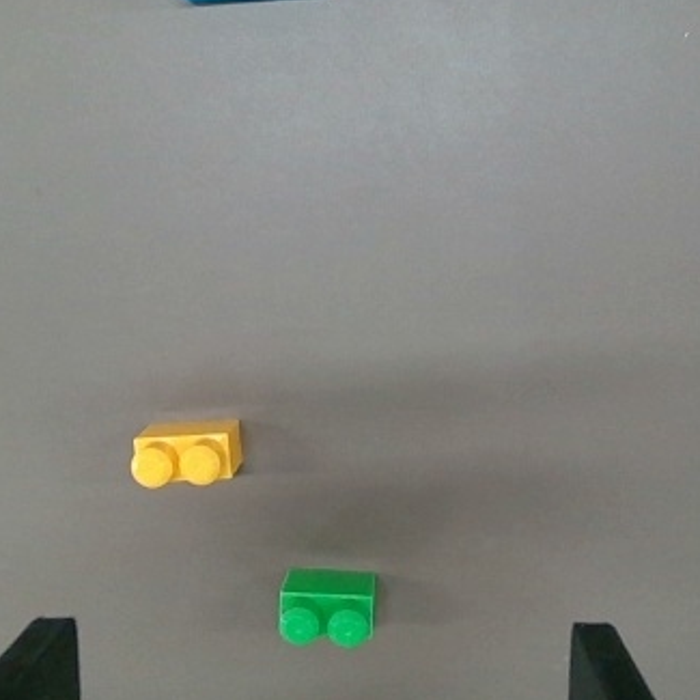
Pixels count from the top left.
As seen from the camera, a string stretched from the yellow block at 199,451 to the gripper would run in which direction, right or left? -> right
If things can only be pushed rightward in the camera's view, which of the green two-stud brick at 328,602 or the yellow block at 199,451 should be pushed to widen the gap between them? -> the green two-stud brick
In a y-up frame laid over the photo, is the y component of the offset vector from the green two-stud brick at 328,602 toward the yellow block at 199,451 negative or positive? -> positive
